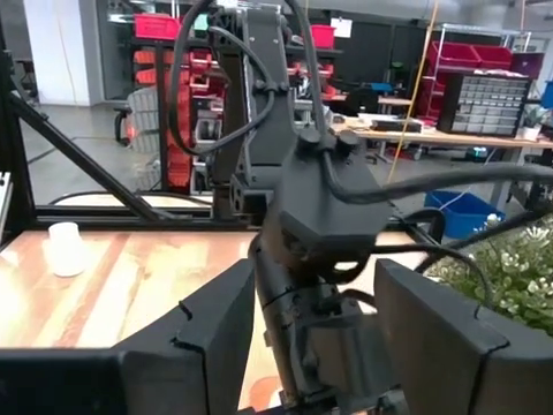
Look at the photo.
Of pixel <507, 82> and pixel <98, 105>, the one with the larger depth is pixel <98, 105>.
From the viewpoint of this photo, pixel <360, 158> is twenty-two centimetres away.
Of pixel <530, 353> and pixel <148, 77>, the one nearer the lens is pixel <530, 353>.
